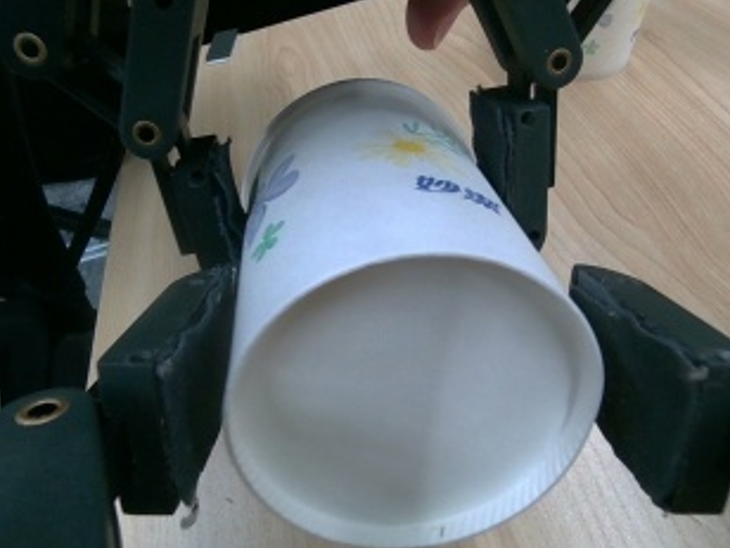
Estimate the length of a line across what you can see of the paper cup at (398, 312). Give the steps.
Physical size ≈ 4.7 cm
Edge pixels: (226, 429), (521, 230)
Size in the image = √((521 − 226)² + (429 − 230)²) = 356 px
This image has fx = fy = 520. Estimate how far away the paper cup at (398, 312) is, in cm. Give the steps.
Depth = focal length × physical size ÷ size in the image = 520 × 4.7 ÷ 356 = 6.9 cm
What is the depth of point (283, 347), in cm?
6.4
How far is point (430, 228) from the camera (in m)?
0.063
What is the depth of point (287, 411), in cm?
6.7
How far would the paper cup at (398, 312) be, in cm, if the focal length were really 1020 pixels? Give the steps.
Depth = focal length × physical size ÷ size in the image = 1020 × 4.7 ÷ 356 = 13.5 cm
